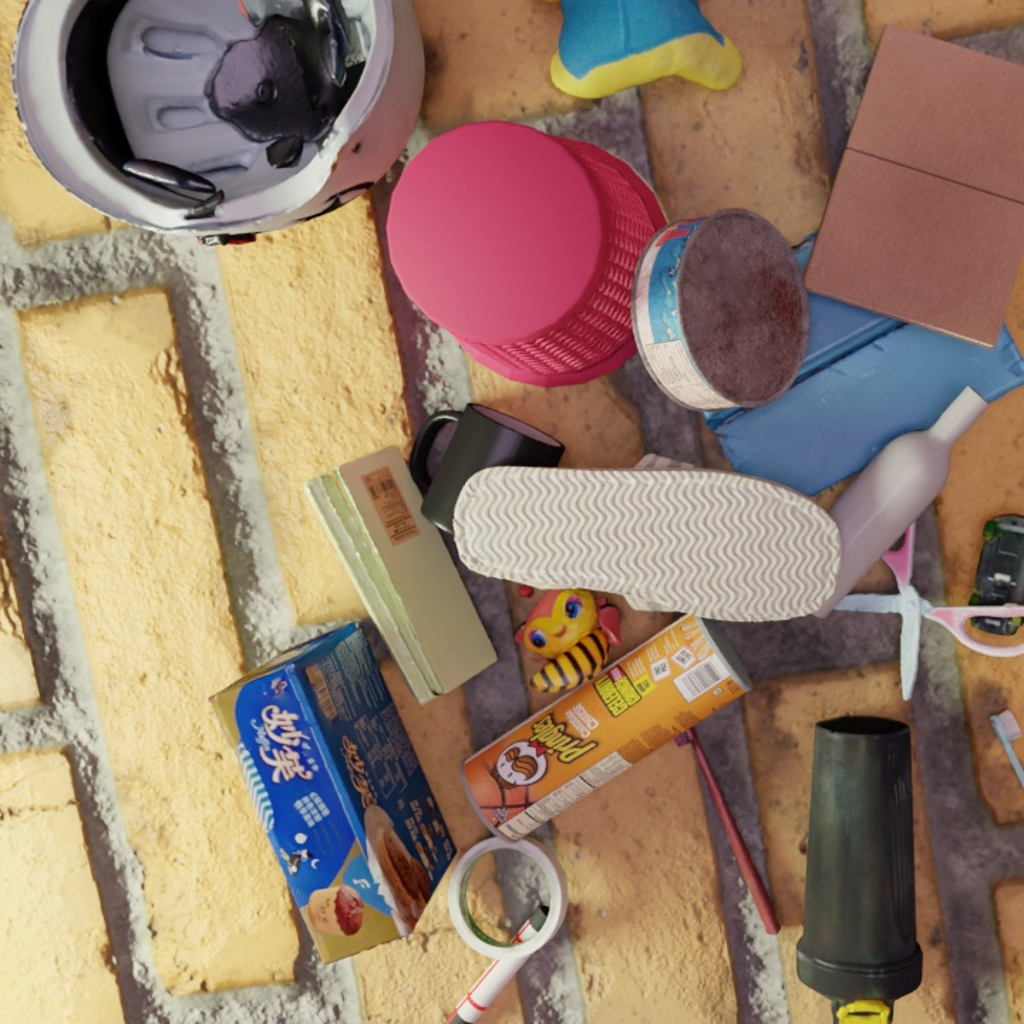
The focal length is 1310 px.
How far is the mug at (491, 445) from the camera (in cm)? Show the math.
Endpoints: (426, 518), (552, 436)
Actual size ~ 11.1 cm
Size in pixels = sqrt((552 - 426)**2 + (518 - 436)**2) = 150 px
Depth = focal length * actual size / size in pixels = 1310 * 11.1 / 150 = 96.9 cm
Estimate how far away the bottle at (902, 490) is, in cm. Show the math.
Endpoints: (974, 391), (816, 614)
Actual size ~ 19.8 cm
Size in pixels = sqrt((974 - 816)**2 + (614 - 391)**2) = 273 px
Depth = focal length * actual size / size in pixels = 1310 * 19.8 / 273 = 95.0 cm
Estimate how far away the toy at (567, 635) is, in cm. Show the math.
Endpoints: (515, 640), (621, 640)
Actual size ~ 7.9 cm
Size in pixels = 621 - 515 = 106 px
Depth = focal length * actual size / size in pixels = 1310 * 7.9 / 106 = 97.6 cm
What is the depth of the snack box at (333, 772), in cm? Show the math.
Endpoints: (281, 653), (402, 938)
Actual size ~ 22.5 cm
Size in pixels = sqrt((402 - 281)**2 + (938 - 653)**2) = 310 px
Depth = focal length * actual size / size in pixels = 1310 * 22.5 / 310 = 95.1 cm
